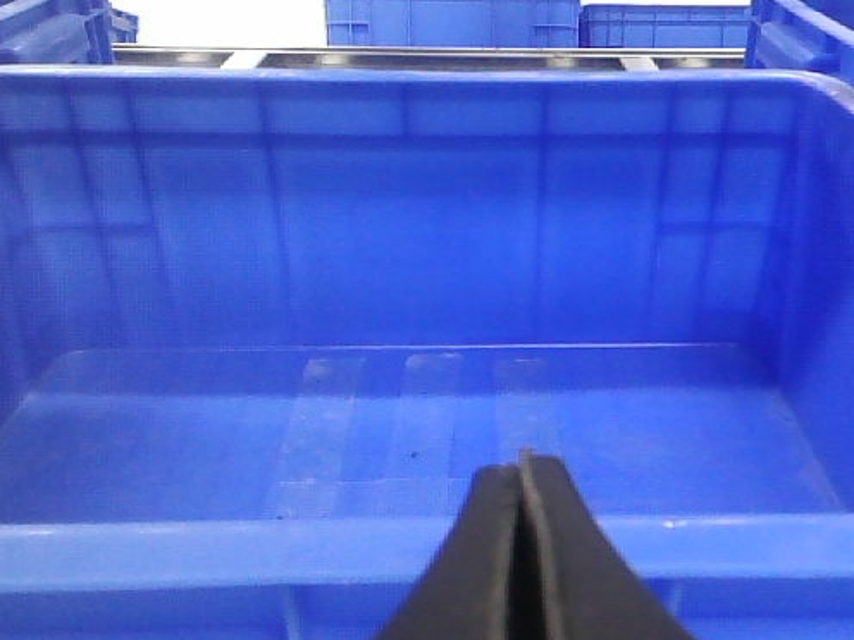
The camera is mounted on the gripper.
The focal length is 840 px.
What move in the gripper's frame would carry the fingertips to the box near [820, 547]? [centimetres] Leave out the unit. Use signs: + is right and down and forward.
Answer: 5.4, 2.4, 2.7
